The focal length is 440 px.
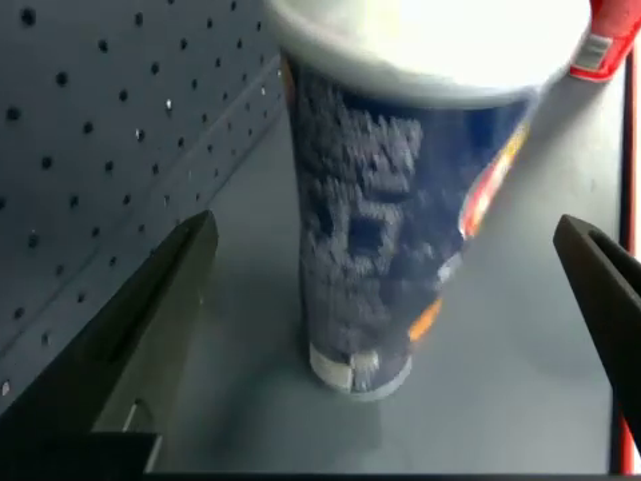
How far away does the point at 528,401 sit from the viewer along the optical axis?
229 mm

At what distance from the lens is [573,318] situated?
25.7 centimetres

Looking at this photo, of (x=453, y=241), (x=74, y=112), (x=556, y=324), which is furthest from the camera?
(x=556, y=324)

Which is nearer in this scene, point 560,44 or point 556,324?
point 560,44

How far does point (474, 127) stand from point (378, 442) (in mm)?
184

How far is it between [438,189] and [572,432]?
19.3 centimetres

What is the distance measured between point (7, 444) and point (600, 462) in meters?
0.250

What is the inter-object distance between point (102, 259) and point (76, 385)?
0.187 meters

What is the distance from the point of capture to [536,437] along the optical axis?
8.57 inches

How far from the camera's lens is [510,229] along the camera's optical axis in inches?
11.79

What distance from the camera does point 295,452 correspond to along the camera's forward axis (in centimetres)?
22.0

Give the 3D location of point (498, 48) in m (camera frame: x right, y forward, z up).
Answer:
(0.032, 0.076, 0.034)

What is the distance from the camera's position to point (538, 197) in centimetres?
31.7

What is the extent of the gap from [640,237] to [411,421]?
219mm

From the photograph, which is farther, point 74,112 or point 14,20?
point 74,112

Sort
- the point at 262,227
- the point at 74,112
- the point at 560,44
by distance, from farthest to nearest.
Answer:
the point at 262,227 > the point at 74,112 > the point at 560,44

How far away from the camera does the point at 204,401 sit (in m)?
0.238

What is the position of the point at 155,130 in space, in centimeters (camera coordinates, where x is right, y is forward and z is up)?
(-9.1, 25.1, 6.1)

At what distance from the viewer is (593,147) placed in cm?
34.8

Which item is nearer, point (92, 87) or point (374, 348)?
point (374, 348)

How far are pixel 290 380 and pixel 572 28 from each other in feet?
0.690

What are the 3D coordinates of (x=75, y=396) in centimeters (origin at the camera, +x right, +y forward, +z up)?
(-3.8, 7.1, -2.4)

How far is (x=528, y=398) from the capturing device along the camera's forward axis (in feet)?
0.754
